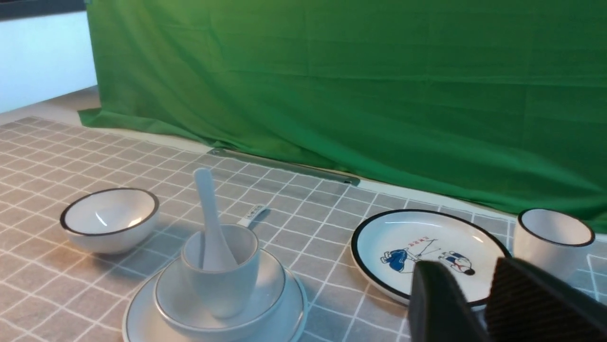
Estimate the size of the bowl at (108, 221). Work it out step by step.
Actual span ≈ 11.1 cm
Edge pixels: (59, 220), (156, 220)
Span in the image = 156 − 59 = 97 px
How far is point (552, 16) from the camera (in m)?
0.550
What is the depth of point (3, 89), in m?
1.279
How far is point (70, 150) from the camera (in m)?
0.800
